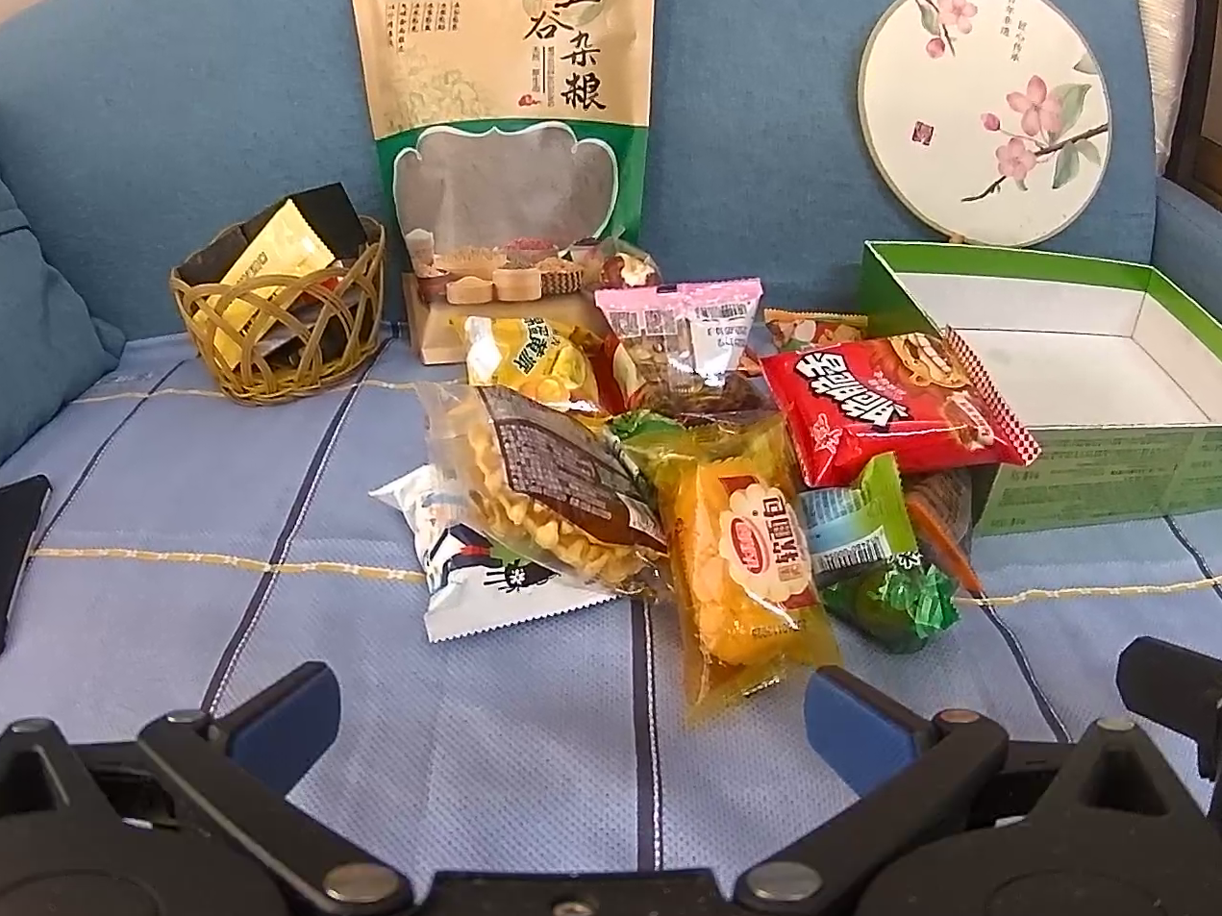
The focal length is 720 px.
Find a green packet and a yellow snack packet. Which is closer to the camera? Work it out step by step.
Green packet: at (876, 580), depth ≈ 26.1 cm
Yellow snack packet: at (539, 358), depth ≈ 36.0 cm
Comparison: 26.1 < 36.0
Closer: green packet
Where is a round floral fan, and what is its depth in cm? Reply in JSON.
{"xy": [983, 102], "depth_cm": 37.3}
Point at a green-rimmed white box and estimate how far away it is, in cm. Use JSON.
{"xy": [1148, 406], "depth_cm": 38.9}
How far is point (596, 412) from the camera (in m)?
0.35
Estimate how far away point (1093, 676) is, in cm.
24.1
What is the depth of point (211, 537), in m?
0.31
